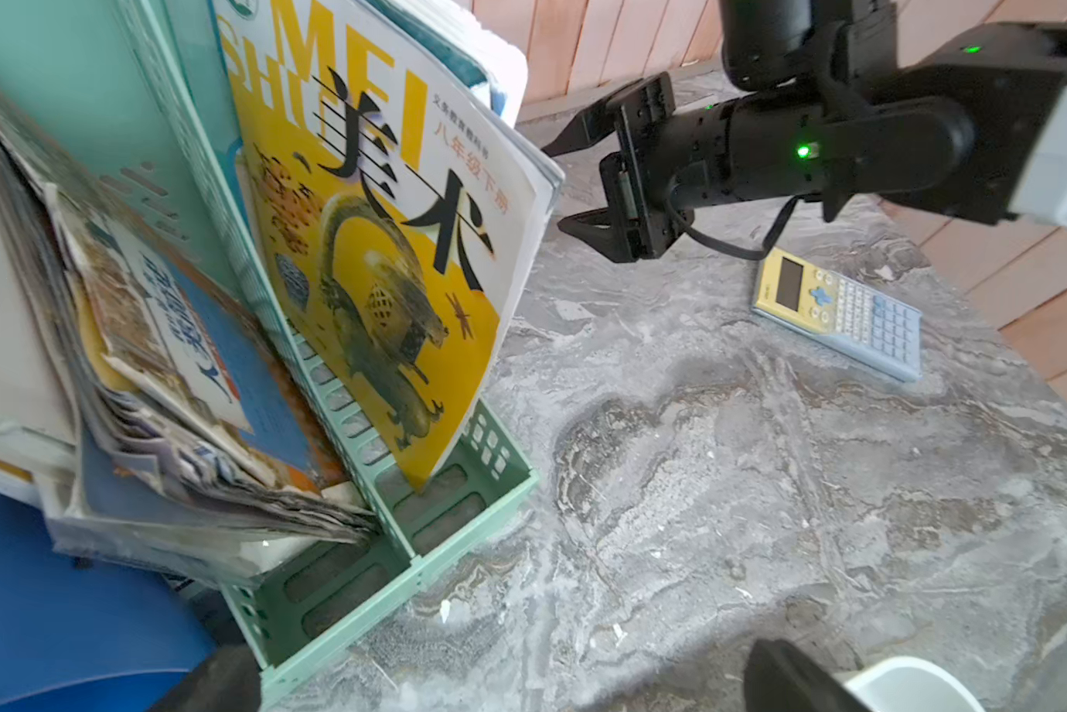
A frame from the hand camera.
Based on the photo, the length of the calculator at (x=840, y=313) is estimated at 163 mm.
